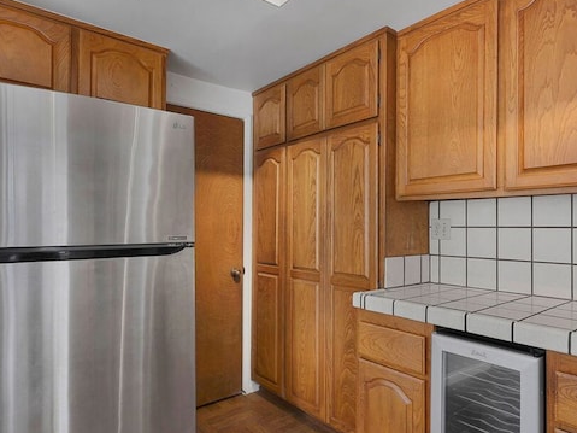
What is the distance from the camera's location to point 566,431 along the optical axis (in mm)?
1059

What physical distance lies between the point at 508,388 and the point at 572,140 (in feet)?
2.93

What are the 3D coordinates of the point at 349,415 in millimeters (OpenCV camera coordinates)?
(329, 1057, 1976)

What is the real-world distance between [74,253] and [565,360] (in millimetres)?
1599

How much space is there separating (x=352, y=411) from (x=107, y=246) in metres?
1.46

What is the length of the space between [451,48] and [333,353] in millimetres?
1640

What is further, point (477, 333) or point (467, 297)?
point (467, 297)

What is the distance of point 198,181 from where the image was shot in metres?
2.59

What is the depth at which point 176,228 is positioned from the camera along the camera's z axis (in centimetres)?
155

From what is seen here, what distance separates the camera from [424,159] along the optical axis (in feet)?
5.82

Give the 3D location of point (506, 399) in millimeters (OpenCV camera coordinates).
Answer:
(723, 607, 1198)

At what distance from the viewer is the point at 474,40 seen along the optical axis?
1614 mm

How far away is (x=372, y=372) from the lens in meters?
1.66

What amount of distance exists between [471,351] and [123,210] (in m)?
1.34

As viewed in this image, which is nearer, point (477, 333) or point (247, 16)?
point (477, 333)

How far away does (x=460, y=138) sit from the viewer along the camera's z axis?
165cm

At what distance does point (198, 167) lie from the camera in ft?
8.51

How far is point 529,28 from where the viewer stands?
1.44 metres

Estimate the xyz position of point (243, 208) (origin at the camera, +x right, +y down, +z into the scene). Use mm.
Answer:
(-315, -57, 2798)

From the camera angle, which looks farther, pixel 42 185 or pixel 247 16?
pixel 247 16

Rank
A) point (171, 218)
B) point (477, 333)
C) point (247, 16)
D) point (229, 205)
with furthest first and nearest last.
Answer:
point (229, 205) → point (247, 16) → point (171, 218) → point (477, 333)

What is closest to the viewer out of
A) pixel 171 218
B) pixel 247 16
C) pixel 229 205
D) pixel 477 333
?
pixel 477 333

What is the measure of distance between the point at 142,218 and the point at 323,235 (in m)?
1.04
